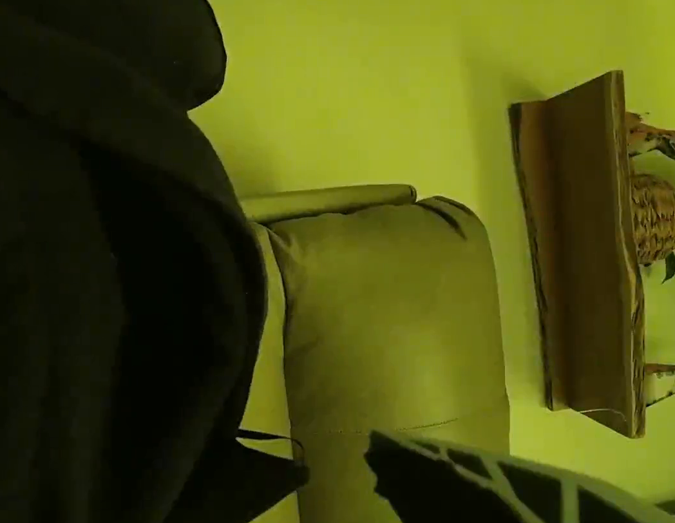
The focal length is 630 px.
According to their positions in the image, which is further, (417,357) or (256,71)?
(256,71)

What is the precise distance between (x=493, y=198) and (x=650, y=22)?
50.7 cm

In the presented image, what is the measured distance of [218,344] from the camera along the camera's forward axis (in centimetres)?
20.1

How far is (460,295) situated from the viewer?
789 mm

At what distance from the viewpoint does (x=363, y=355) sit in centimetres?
73.7

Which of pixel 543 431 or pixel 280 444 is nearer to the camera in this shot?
pixel 280 444

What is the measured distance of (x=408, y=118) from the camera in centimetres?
126.9

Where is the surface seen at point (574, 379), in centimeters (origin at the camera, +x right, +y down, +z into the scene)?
(45.4, 22.1, 126.8)

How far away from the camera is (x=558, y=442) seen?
1350 mm

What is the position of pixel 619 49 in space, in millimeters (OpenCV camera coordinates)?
(580, -425, 1342)

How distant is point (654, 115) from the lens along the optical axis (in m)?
1.362

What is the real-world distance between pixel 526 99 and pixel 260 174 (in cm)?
54.2

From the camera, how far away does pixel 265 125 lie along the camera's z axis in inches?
47.96

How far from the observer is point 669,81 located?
1.365m

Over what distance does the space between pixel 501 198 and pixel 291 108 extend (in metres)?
0.445

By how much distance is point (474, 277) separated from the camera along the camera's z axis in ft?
2.647

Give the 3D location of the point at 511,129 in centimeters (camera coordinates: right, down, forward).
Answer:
(34.6, -25.8, 130.8)

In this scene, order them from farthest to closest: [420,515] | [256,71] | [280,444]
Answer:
[256,71]
[280,444]
[420,515]

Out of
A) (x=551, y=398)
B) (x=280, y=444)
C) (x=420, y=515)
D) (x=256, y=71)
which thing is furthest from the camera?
(x=551, y=398)

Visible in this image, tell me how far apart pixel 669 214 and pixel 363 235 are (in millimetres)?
689

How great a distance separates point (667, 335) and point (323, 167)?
0.780 metres

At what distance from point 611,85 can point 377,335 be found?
644 millimetres
